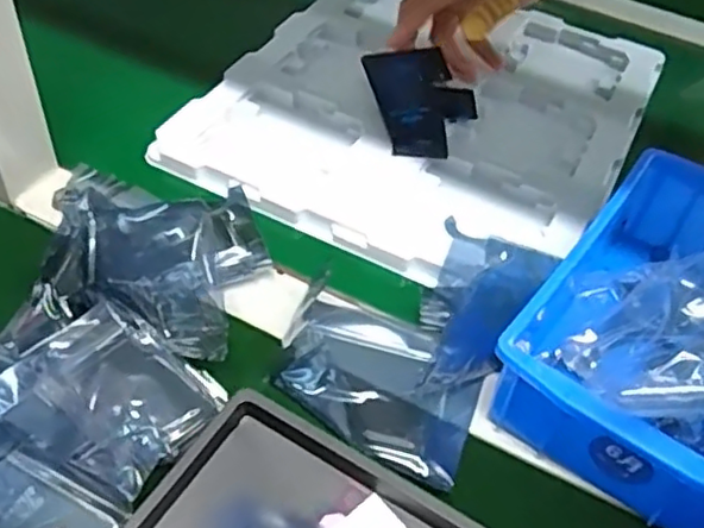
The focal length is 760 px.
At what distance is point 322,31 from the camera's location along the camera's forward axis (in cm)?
61.1

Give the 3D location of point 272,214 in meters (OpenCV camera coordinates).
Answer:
(-0.049, -0.031, 0.472)

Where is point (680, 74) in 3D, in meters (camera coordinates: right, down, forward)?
(0.441, -0.255, 1.008)

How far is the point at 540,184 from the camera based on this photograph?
499mm

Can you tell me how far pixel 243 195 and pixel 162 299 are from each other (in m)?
0.100

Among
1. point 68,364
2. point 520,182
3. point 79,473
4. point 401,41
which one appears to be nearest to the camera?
point 79,473

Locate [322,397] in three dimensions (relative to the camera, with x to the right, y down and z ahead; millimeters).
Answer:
(-15, 67, 380)

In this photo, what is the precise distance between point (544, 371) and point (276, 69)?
333 millimetres

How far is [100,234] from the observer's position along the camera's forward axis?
1.347 feet

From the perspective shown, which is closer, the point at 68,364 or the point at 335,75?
the point at 68,364

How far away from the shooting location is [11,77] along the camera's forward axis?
422 millimetres

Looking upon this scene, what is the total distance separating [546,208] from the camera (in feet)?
1.608

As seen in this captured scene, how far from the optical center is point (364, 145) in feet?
1.673

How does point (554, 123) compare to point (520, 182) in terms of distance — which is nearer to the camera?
point (520, 182)

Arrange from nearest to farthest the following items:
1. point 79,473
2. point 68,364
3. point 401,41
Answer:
1. point 79,473
2. point 68,364
3. point 401,41

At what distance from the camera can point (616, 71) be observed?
0.604 meters

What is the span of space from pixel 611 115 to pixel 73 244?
383 mm

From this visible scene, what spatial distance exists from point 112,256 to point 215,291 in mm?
58

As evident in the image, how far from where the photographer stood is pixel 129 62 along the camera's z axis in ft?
1.947

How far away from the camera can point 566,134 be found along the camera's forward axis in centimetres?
54.0

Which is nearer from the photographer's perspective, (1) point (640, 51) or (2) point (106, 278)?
(2) point (106, 278)

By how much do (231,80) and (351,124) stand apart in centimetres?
9.4

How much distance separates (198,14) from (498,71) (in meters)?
0.286
